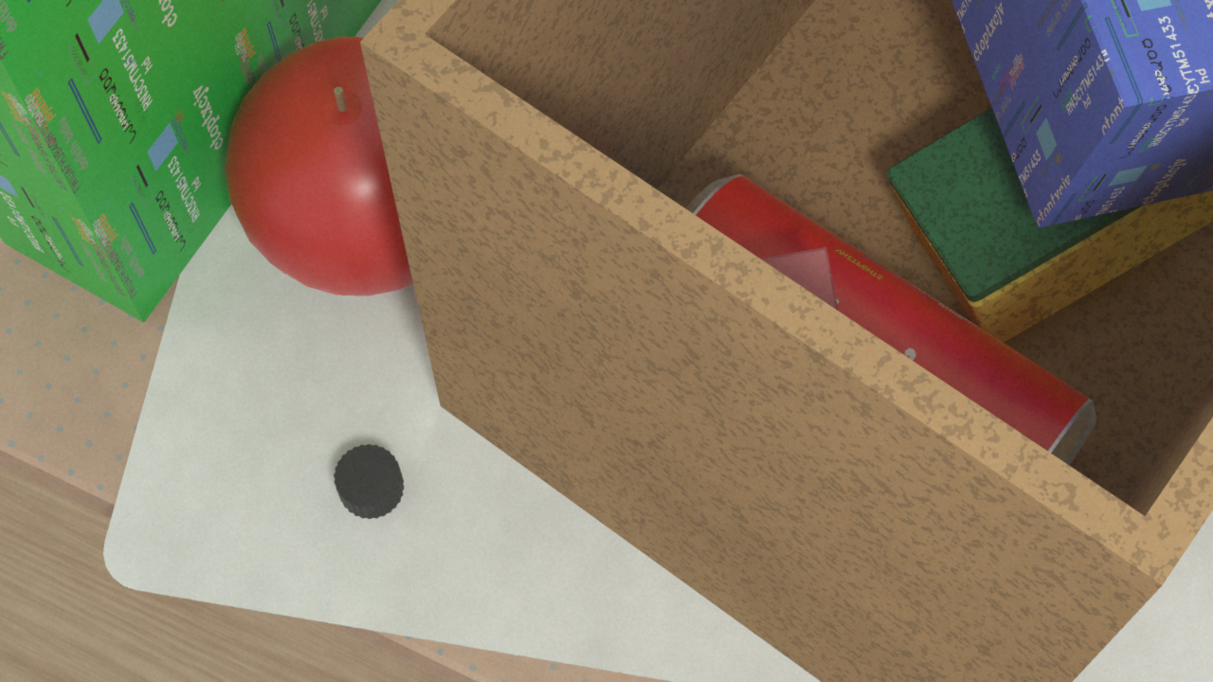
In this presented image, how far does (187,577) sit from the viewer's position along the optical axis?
24.05 inches

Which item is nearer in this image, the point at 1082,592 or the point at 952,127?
the point at 1082,592

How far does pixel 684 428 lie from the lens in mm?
493

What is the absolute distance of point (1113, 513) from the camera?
0.39 m

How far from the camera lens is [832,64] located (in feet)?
2.22

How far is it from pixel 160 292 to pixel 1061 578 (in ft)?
1.11

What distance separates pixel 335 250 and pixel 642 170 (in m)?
0.10

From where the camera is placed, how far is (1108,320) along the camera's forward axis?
64.0 centimetres

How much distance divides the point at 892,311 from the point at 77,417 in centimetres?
25.8

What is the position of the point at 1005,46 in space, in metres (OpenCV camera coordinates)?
(0.113, -0.083, 0.565)

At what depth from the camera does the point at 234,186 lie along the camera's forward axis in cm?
60.4

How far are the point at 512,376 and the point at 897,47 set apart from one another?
0.21m

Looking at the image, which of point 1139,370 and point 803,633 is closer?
point 803,633

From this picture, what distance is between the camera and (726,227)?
1.948 feet

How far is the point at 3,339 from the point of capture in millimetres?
642

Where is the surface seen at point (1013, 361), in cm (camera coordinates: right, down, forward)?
(11.8, 0.6, 58.0)

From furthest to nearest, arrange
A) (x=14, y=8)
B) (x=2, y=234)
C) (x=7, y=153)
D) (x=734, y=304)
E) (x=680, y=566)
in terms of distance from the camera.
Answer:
(x=2, y=234) → (x=680, y=566) → (x=7, y=153) → (x=14, y=8) → (x=734, y=304)
